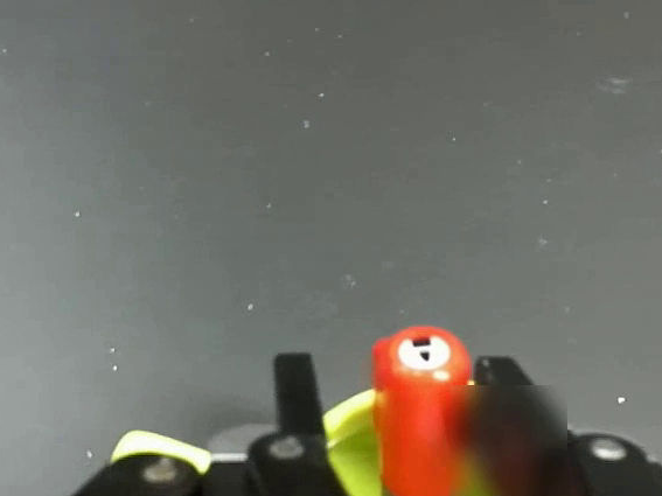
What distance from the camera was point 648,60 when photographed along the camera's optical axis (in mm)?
336

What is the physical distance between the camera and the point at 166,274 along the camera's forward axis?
0.28 m

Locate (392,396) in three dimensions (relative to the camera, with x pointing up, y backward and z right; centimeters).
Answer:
(-2.8, -16.3, 1.2)

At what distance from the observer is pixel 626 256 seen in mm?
308

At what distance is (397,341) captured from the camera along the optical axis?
0.17 m

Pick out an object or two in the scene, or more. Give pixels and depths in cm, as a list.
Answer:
- marker (422, 435): 16.5 cm

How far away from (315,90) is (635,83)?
0.386 feet

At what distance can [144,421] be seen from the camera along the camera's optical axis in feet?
0.87

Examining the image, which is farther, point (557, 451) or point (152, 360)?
point (152, 360)

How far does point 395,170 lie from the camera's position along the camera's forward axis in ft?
1.00

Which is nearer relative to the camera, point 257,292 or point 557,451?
point 557,451

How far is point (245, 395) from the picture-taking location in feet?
0.89

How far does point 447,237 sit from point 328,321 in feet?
0.17

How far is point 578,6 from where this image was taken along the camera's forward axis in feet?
1.11

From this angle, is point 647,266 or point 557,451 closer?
point 557,451

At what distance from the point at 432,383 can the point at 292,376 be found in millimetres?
26

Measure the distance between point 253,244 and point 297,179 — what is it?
0.03 meters

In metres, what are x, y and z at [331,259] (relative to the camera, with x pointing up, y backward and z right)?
(-0.004, -0.292, 0.000)
